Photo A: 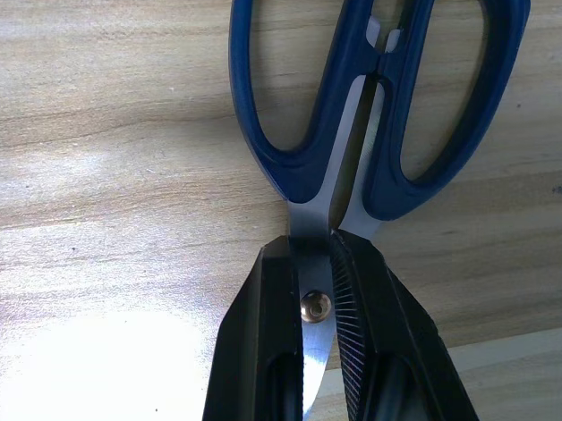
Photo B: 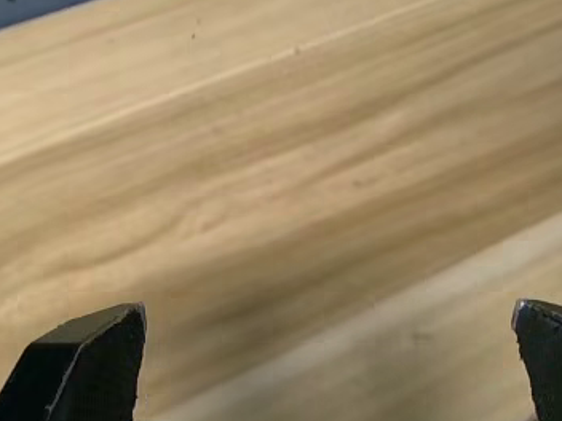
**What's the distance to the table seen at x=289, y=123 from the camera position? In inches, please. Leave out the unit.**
10.1

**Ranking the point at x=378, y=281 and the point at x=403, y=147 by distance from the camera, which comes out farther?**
point at x=403, y=147

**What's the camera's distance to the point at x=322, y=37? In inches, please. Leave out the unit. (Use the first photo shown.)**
4.1

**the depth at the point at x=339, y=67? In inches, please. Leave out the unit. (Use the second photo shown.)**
11.0

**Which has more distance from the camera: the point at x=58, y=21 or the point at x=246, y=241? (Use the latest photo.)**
point at x=58, y=21

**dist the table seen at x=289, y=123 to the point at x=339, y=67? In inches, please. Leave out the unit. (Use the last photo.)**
1.6

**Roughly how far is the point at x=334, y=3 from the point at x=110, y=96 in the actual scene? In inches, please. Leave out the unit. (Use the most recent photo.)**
4.6

